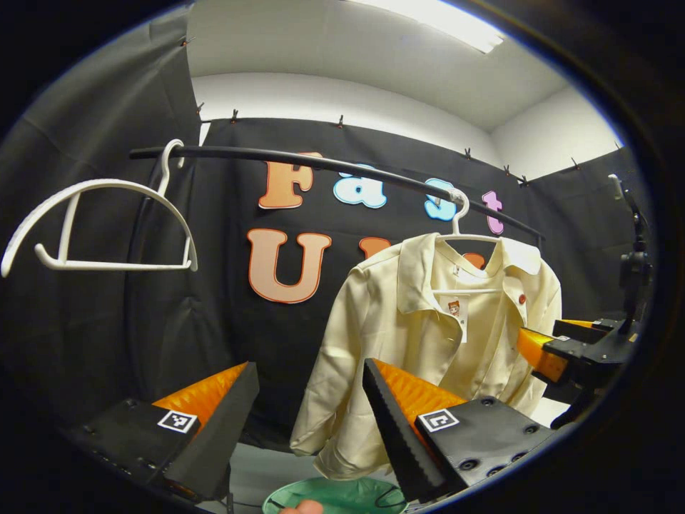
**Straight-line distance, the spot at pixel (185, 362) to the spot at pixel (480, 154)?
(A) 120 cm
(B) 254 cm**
B

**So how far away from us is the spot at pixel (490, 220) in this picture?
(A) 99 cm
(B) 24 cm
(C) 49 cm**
A

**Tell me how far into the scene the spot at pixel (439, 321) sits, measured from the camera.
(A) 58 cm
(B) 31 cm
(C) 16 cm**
B

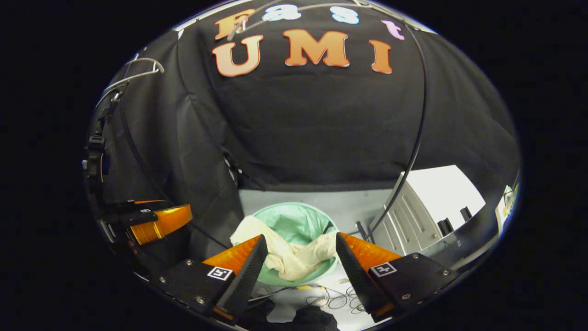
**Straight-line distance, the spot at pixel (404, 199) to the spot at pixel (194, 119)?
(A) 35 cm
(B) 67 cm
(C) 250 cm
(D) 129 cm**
D

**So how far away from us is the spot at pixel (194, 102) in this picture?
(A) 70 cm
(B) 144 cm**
A

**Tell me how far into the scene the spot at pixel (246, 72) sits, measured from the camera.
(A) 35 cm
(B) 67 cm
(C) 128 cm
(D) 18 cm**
B

